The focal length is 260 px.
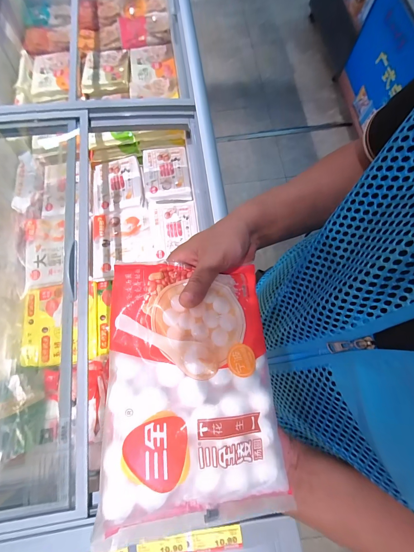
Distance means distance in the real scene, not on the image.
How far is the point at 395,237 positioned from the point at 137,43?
1418mm

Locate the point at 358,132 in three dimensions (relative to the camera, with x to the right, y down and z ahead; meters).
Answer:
(1.043, -0.989, 1.770)

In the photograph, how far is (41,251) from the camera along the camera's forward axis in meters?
0.895

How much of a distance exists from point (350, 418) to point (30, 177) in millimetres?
1148

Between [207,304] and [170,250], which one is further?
[170,250]

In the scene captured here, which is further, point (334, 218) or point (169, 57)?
point (169, 57)

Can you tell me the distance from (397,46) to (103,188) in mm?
1632

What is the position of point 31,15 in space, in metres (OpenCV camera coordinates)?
(-0.821, -1.214, 1.149)

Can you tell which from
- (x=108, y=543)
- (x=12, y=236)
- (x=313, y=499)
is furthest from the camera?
(x=12, y=236)

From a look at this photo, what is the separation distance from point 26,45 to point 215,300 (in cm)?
153.4

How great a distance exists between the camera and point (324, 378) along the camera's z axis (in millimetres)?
255

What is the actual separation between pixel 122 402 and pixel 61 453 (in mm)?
403

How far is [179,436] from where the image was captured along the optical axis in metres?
0.225

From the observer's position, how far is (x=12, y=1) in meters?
1.055

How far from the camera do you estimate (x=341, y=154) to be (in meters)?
0.343

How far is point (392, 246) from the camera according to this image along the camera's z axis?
0.615 ft

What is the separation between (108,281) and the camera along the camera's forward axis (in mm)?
935

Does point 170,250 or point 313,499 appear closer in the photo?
point 313,499

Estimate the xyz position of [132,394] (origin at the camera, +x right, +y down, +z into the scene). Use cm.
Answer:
(-6.6, 10.4, 22.7)

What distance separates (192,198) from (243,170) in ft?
2.874

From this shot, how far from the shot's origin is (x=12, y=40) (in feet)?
3.328

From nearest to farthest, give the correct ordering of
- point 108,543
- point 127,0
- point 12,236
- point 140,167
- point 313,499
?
point 108,543
point 313,499
point 12,236
point 140,167
point 127,0

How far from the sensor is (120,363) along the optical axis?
23.7cm
